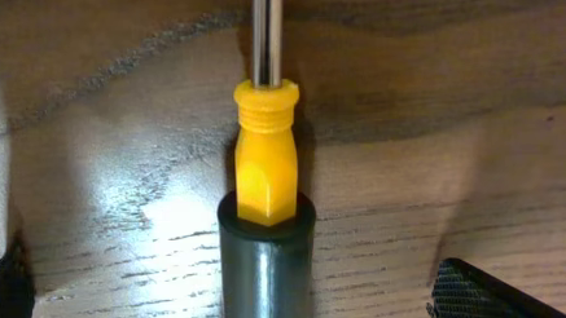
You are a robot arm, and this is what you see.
(1) Say the depth of point (272, 251). (Unit: centimetres) Don't use digits.
Solution: Seven centimetres
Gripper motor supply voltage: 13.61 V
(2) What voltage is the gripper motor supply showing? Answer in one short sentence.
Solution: The gripper motor supply reads 13.61 V.
(3) Please estimate how far point (169, 220) lies from the screwdriver at (263, 168). (Unit: centimetres) Don't use digits.
Solution: Three centimetres
(4) distance camera point (169, 220)
(Unit: centimetres) Don't use digits.
Solution: Nine centimetres
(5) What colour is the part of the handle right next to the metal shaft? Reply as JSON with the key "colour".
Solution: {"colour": "yellow"}
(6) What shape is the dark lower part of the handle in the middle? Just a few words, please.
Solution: A rounded cylinder
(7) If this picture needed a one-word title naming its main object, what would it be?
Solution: Screwdriver
(8) Where along the depth axis is the screwdriver at (263, 168), counting from the camera in centimetres? Don't use digits.
Solution: Seven centimetres
